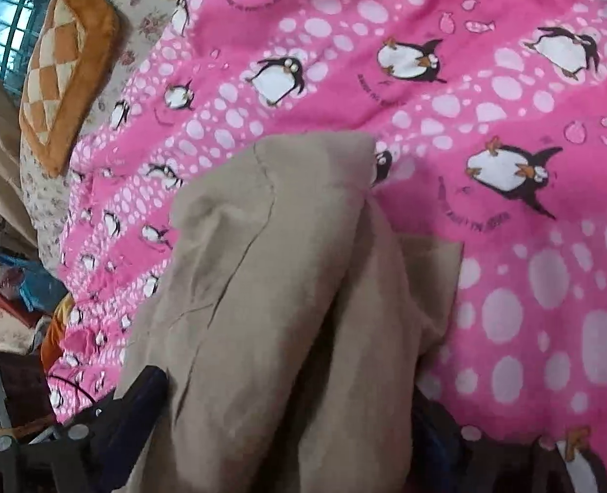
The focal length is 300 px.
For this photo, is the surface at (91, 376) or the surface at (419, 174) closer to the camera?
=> The surface at (419, 174)
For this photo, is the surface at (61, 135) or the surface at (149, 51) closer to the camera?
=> The surface at (149, 51)
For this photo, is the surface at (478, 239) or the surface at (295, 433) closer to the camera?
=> The surface at (295, 433)
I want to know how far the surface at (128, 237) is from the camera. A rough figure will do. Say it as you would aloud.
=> Forty-two centimetres
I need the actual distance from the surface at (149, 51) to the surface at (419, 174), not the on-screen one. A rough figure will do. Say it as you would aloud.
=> Thirty-five centimetres
